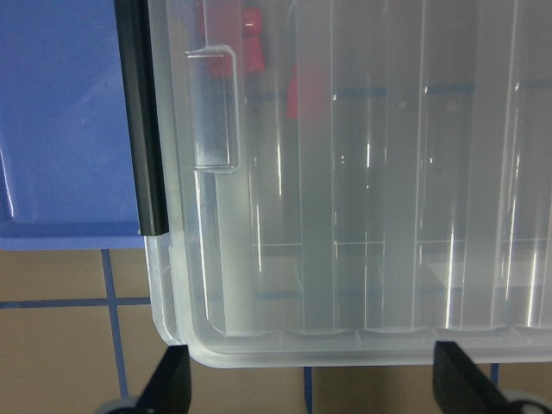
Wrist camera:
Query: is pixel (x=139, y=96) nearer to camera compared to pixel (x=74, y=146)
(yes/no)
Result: yes
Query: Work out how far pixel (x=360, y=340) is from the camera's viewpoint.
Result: 28.5 centimetres
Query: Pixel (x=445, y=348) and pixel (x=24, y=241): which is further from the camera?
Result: pixel (x=24, y=241)
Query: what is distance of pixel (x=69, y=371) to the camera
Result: 49.3 centimetres
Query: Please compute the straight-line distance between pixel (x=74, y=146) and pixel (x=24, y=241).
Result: 11.6 centimetres
